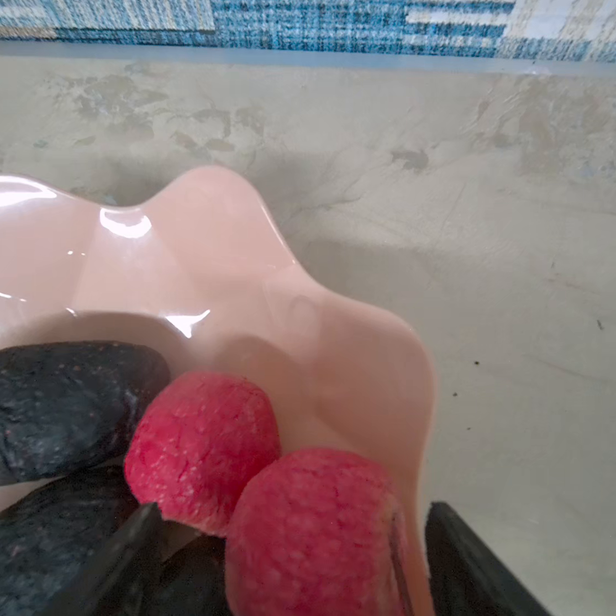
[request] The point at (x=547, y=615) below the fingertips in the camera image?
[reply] Yes.
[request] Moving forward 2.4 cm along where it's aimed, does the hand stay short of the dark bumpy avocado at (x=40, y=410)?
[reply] Yes.
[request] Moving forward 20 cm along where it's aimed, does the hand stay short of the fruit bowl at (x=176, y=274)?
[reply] No.
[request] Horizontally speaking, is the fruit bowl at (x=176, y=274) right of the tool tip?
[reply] No.
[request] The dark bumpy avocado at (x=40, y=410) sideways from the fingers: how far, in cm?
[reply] left by 9
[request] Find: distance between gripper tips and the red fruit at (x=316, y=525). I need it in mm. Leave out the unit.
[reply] 10
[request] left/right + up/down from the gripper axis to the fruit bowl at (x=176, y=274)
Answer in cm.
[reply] left by 5, up by 3
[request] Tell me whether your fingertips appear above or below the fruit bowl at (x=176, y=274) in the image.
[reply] Below.
